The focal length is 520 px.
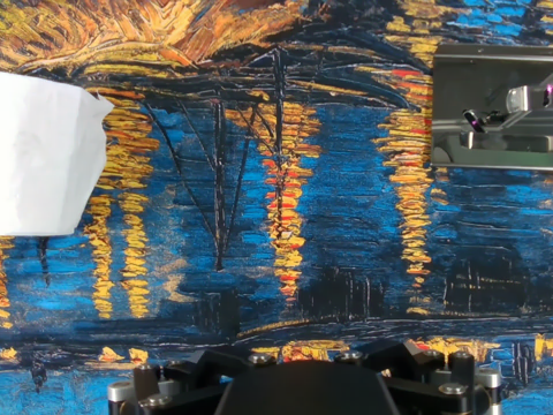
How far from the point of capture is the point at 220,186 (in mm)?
449

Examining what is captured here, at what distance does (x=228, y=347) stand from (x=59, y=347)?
14.4 cm

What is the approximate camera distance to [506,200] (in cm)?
43.8

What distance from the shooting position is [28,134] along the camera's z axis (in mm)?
366

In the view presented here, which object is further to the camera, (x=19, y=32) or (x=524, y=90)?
(x=19, y=32)

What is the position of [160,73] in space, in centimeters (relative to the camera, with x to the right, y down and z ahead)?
(-9.8, -11.4, 45.0)

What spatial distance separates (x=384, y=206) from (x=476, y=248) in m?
0.087

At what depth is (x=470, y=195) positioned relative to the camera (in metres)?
0.440

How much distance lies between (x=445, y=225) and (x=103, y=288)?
0.978 feet

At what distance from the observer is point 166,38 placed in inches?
17.71

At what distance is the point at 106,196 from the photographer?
0.453 meters

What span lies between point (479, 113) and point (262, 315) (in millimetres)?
254

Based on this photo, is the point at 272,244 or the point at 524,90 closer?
the point at 524,90

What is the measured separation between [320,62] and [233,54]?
0.075 m

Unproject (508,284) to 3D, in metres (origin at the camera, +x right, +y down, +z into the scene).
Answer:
(0.201, 0.066, 0.439)

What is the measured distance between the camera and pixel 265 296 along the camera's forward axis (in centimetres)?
44.8

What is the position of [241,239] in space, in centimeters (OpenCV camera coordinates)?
(-3.0, 2.7, 44.8)

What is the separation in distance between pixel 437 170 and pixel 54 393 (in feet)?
1.244

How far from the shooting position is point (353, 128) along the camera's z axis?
44.4cm

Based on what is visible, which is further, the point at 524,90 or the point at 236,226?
the point at 236,226

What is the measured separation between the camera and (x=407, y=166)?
0.442 m
